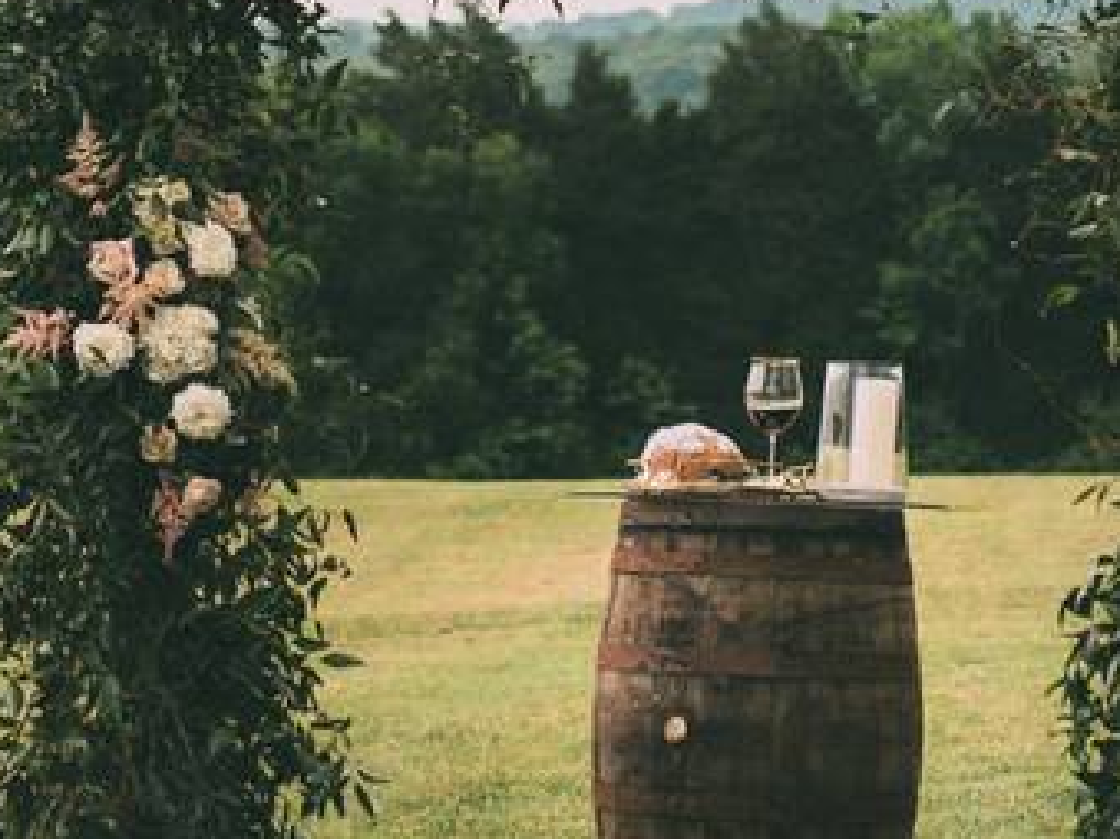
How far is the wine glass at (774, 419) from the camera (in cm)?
857.8
